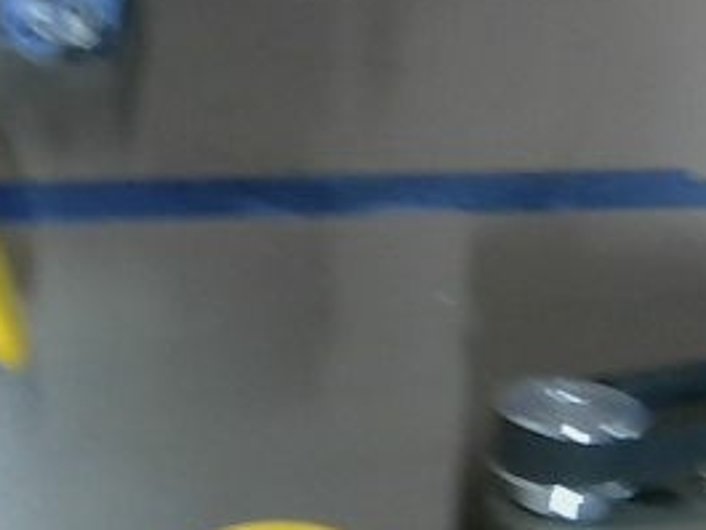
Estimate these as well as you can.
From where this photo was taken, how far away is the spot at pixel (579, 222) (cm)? 31 centimeters
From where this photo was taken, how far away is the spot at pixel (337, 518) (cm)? 31 centimeters
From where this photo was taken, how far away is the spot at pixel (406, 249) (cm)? 30 centimeters
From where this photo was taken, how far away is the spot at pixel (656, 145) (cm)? 31 centimeters
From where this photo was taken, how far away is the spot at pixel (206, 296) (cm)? 29 centimeters
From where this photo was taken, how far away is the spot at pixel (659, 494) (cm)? 26 centimeters
